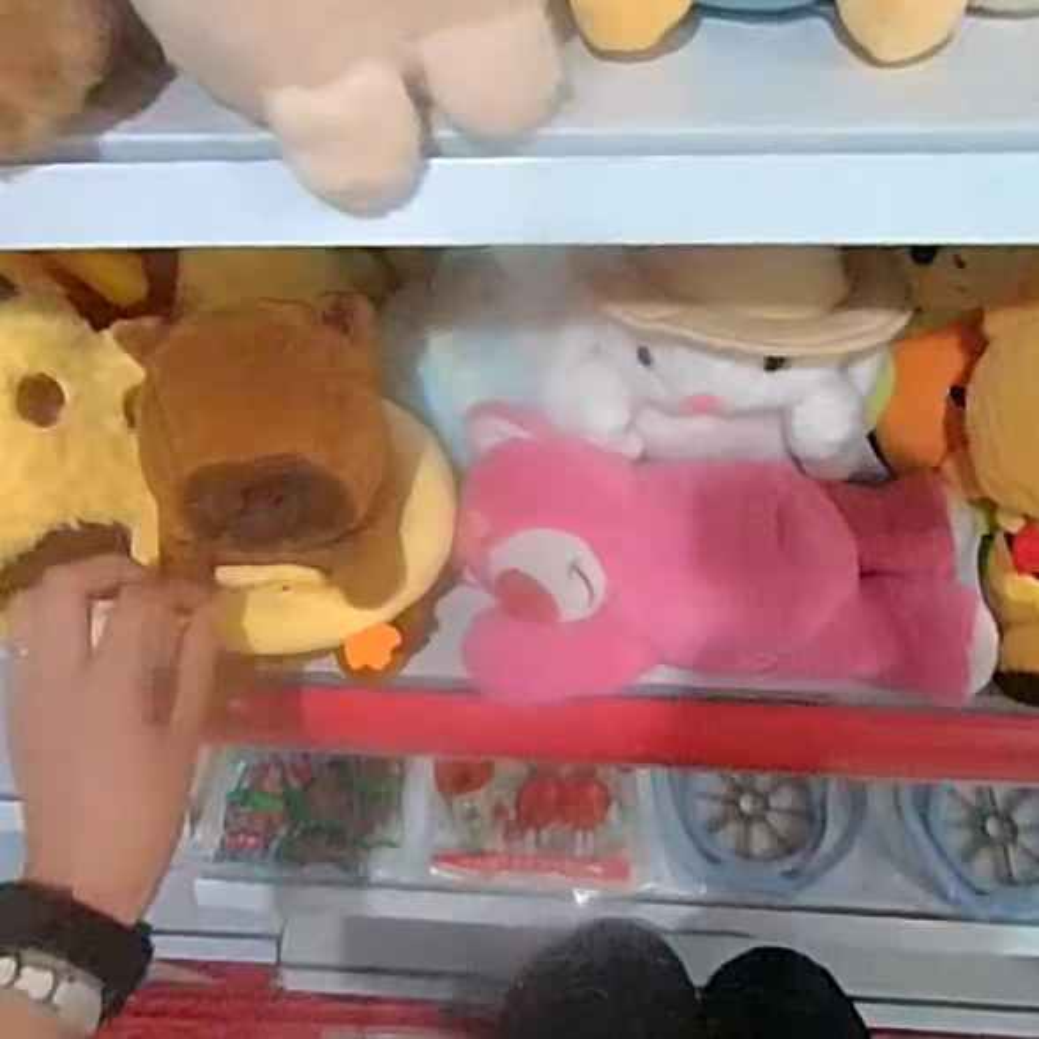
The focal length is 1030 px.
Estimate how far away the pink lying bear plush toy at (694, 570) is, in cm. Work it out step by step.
Opposite edges: (456, 553), (979, 553)
Physical span ≈ 28.0 cm
Apparent span = 979 - 456 = 523 px
Distance from the camera = focal length × physical span / apparent span = 1030 × 28.0 / 523 = 55.1 cm
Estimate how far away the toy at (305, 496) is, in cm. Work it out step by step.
Opposite edges: (262, 299), (331, 650)
Physical span ≈ 17.0 cm
Apparent span = √((331 - 262)² + (650 - 299)²) = 358 px
Distance from the camera = focal length × physical span / apparent span = 1030 × 17.0 / 358 = 48.9 cm
